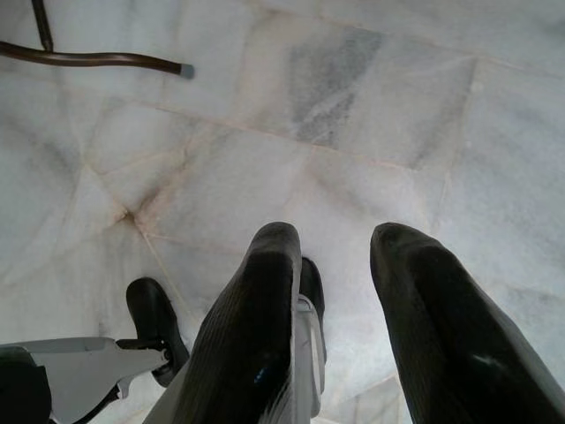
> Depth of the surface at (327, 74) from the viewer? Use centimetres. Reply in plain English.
The surface at (327, 74) is at a depth of 69.4 centimeters.
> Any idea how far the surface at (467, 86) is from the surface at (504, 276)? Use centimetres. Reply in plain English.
A straight line from the surface at (467, 86) to the surface at (504, 276) would be 35.7 centimeters long.
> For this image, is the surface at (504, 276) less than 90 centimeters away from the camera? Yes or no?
Yes.
